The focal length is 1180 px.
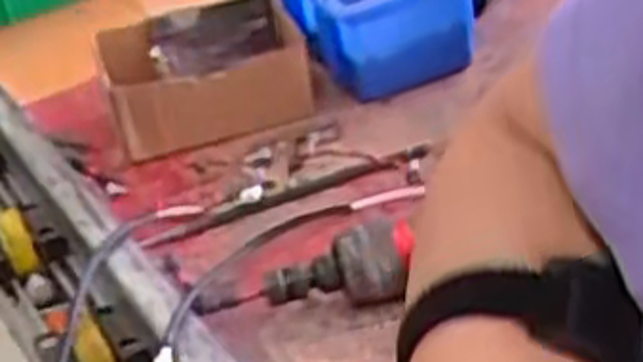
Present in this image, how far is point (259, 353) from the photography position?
617mm

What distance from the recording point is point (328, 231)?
68.2 centimetres

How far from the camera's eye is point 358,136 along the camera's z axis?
0.785 meters

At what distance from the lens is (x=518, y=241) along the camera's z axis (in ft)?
1.392

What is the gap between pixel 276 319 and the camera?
2.083 ft

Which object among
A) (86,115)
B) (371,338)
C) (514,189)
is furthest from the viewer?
(86,115)

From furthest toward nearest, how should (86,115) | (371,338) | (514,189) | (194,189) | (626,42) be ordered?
(86,115)
(194,189)
(371,338)
(514,189)
(626,42)

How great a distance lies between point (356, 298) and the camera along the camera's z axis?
62.2cm

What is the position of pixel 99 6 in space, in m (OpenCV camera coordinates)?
(-0.222, -0.174, 1.194)

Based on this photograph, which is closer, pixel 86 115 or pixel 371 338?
pixel 371 338

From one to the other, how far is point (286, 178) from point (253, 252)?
0.087 meters

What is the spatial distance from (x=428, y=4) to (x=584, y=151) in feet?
1.596

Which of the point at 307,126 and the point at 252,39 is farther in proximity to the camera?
the point at 252,39

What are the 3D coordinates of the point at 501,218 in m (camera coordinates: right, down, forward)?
(0.064, 0.013, 0.418)

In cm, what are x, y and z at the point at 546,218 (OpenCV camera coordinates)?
(8.2, 1.3, 42.5)

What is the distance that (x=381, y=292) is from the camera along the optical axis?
616 millimetres

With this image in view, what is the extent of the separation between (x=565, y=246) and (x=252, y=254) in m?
0.279

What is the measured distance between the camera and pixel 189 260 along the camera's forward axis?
2.311 ft

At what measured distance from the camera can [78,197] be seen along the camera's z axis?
78.6cm

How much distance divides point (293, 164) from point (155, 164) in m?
0.113

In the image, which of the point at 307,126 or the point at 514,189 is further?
the point at 307,126

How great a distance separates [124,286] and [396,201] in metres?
0.167

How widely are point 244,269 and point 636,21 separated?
0.398 meters
